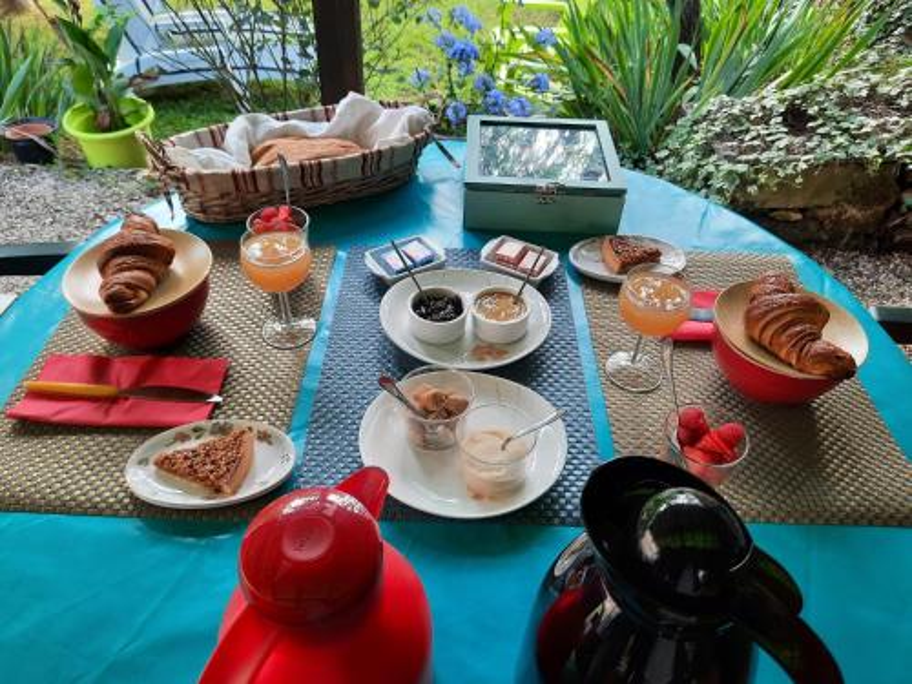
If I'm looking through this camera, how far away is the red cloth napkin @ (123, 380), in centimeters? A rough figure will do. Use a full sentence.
The estimated depth of the red cloth napkin @ (123, 380) from the camera is 99 cm.
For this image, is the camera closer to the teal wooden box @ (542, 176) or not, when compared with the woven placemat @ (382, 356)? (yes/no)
no
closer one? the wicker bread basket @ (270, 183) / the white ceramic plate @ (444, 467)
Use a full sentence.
Between the wicker bread basket @ (270, 183) and the white ceramic plate @ (444, 467), the lens is nearest to the white ceramic plate.
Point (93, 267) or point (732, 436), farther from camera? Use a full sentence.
As for point (93, 267) and point (732, 436), the farther away is point (93, 267).
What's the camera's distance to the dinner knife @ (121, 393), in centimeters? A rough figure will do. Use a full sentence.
Along the camera's viewing axis, the dinner knife @ (121, 393) is 98 cm out.
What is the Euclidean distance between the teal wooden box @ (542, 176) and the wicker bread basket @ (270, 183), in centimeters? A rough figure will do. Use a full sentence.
The teal wooden box @ (542, 176) and the wicker bread basket @ (270, 183) are 38 cm apart.
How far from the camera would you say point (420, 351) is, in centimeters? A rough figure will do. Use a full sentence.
By my estimate, point (420, 351) is 105 cm from the camera.
